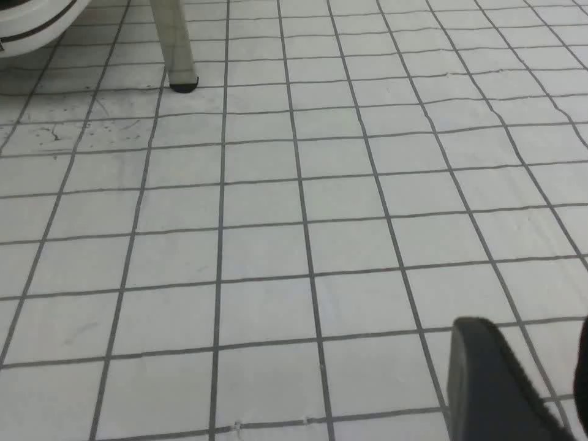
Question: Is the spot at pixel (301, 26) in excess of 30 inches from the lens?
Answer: no

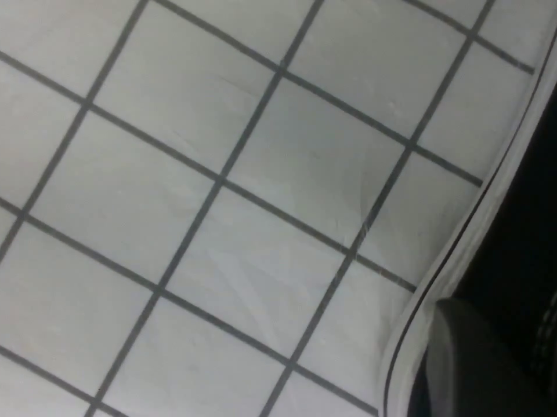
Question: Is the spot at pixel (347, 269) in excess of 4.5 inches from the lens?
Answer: yes

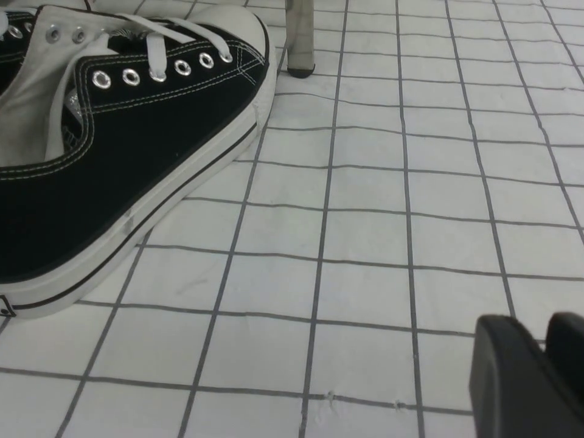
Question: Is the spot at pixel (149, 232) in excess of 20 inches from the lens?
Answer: no

